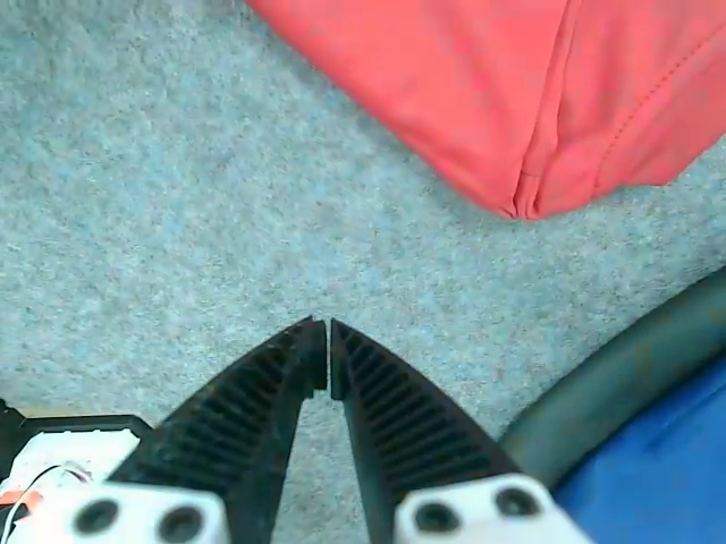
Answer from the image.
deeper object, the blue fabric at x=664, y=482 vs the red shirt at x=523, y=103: The blue fabric.
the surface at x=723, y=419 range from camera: 216 mm.
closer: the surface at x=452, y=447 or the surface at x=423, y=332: The surface at x=452, y=447.
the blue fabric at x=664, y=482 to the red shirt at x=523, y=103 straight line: 178 mm.
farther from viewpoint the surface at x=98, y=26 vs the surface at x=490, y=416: The surface at x=490, y=416.
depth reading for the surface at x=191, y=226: 217 mm.
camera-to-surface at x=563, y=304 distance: 230 mm.
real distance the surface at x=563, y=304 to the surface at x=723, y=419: 79 mm.
